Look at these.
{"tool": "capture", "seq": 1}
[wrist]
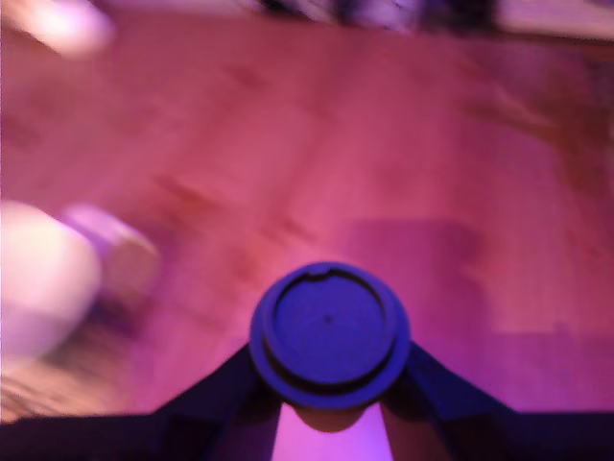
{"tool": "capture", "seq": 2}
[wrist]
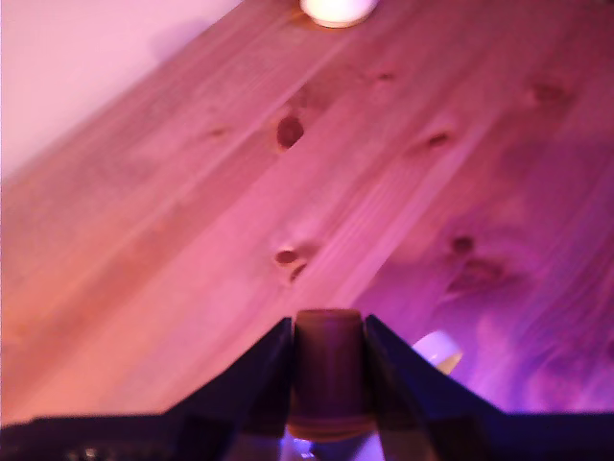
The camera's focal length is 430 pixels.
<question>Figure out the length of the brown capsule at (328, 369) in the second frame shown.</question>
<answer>around 0.034 metres</answer>
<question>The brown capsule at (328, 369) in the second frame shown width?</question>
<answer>I'd say 0.018 metres.</answer>
